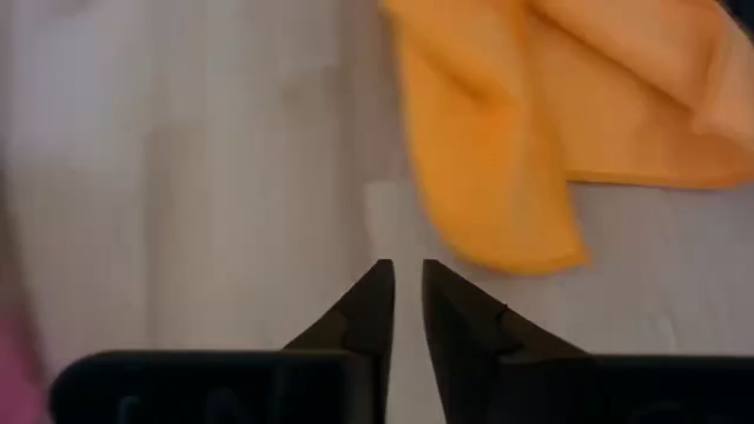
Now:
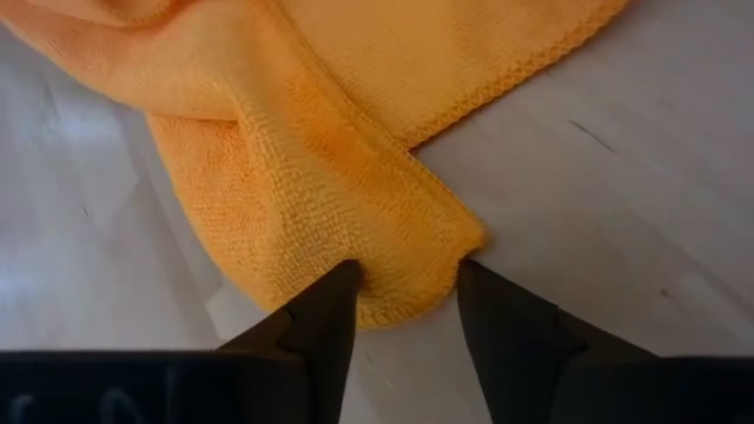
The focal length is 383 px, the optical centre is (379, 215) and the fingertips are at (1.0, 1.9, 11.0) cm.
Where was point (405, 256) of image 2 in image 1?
[538, 242]
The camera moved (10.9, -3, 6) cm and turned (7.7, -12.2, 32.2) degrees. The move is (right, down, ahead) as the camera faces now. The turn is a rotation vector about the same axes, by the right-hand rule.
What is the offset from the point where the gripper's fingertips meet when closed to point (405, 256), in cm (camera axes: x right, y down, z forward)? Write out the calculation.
Same point in image 1: (538, 242)
Lens distortion: small
Corrected for the turn = (538, 242) rotated by (-7.7, 12.2, -32.2) degrees = (644, 173)
Disparity in x = 644 - 405 = 239 px
Pixels from centre = 644 - 379 = 265 px
Depth = (focal length * move right - pixels from centre * move ahead) / disparity = (383 * 10.9 - 265 * 6) / 239 = (4174.7 - 1590) / 239 = 2584.7 / 239 = 10.8 cm
Right of the camera = (x - centre x) * depth / focal length = (405 - 379) * 10.8 / 383 = 0.7 cm
Down from the camera = (y - centre y) * depth / focal length = (256 - 215) * 10.8 / 383 = 1.2 cm
From the fingertips = (right, down, depth) - fingertips = (0.7, 1.2, 10.8) - (1.0, 1.9, 11.0) = (-0.3, -0.7, -0.2) cm
Between the fingers? yes
